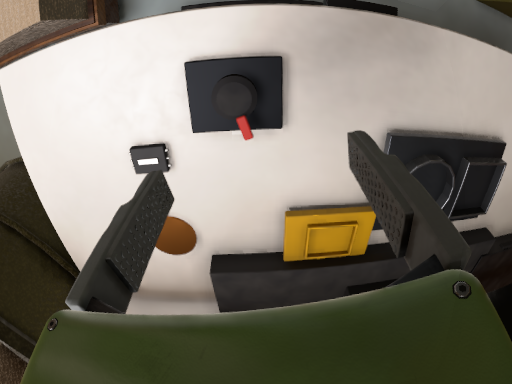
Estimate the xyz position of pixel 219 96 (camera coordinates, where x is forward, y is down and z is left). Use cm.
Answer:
(24.5, -9.3, 3.5)

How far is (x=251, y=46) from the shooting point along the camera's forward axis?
24.5 cm

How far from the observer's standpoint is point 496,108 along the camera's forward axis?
273 millimetres

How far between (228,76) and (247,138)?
0.065 m

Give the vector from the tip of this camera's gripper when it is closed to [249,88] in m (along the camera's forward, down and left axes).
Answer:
(0.098, -0.086, 0.005)

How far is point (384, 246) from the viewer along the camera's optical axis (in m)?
0.397

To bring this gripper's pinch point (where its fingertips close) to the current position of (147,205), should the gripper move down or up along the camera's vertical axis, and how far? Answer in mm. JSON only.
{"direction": "down", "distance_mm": 20}

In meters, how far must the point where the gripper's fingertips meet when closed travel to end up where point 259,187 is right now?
0.194

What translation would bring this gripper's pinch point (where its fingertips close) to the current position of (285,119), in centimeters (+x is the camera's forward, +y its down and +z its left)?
(14.5, -6.8, -3.4)

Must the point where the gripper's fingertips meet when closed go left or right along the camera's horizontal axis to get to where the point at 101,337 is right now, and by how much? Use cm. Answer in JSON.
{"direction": "left", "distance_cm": 3.3}

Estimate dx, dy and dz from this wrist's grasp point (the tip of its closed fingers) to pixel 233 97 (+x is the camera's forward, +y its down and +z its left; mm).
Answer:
(101, -78, 21)

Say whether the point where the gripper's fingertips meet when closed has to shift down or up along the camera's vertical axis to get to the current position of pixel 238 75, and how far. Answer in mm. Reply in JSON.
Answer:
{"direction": "up", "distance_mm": 101}

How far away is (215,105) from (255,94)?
4.1cm

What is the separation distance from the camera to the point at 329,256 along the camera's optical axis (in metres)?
0.375

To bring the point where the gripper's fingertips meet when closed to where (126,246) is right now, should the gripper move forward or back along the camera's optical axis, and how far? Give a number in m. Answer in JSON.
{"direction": "back", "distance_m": 0.045}

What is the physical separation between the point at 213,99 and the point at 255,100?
41mm

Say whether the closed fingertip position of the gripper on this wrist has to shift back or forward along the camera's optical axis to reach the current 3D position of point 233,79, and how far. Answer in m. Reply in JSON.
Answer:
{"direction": "forward", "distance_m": 0.093}

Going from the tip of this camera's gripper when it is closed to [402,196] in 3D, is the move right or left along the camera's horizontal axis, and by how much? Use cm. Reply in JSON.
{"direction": "right", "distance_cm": 5.1}

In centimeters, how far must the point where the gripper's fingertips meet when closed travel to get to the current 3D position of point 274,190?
19.9

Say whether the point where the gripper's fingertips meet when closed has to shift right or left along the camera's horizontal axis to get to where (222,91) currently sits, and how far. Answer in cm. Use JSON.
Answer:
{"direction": "left", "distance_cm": 3.1}
